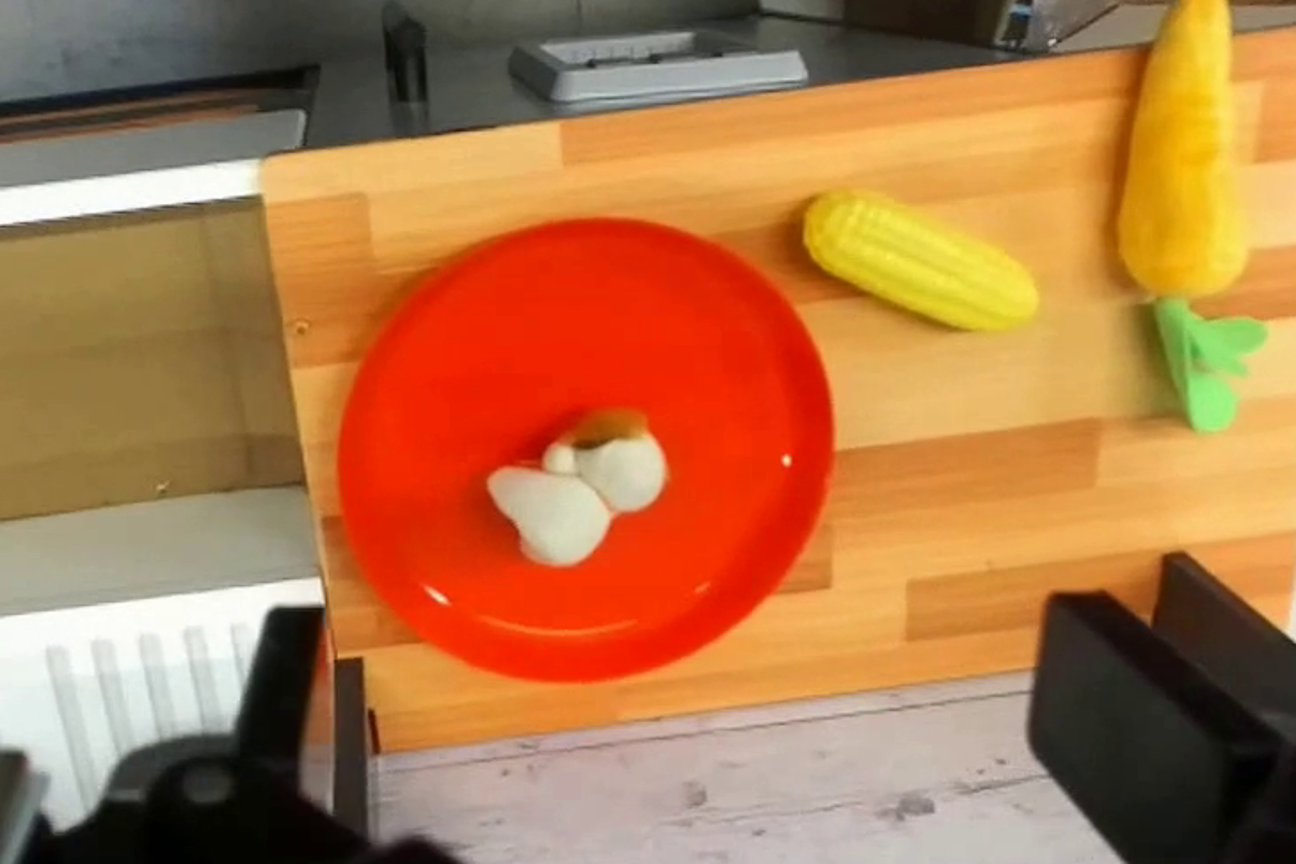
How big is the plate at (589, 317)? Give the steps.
Real size ≈ 19.0 cm
Edge pixels: (338, 449), (831, 449)
Apparent size = 831 - 338 = 493 px
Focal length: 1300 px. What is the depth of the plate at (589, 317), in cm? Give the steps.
Depth = focal length · real size / apparent size = 1300 · 19.0 / 493 = 50.1 cm
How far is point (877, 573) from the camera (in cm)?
53.8
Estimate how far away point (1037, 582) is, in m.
0.547
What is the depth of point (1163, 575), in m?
0.548
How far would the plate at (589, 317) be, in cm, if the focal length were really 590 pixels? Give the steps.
Depth = focal length · real size / apparent size = 590 · 19.0 / 493 = 22.7 cm
